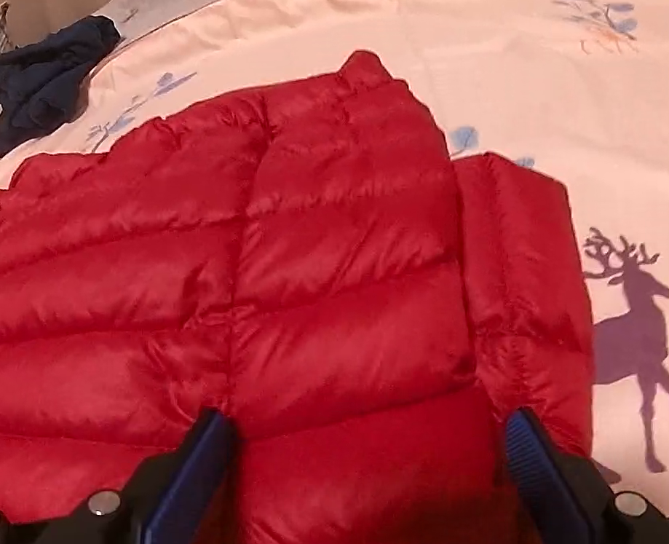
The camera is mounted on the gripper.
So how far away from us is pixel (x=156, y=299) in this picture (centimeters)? around 13.2 cm
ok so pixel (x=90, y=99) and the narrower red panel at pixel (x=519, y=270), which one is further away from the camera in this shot pixel (x=90, y=99)
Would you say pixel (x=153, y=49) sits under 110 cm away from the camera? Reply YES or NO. YES
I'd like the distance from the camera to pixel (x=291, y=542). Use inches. around 3.6 in
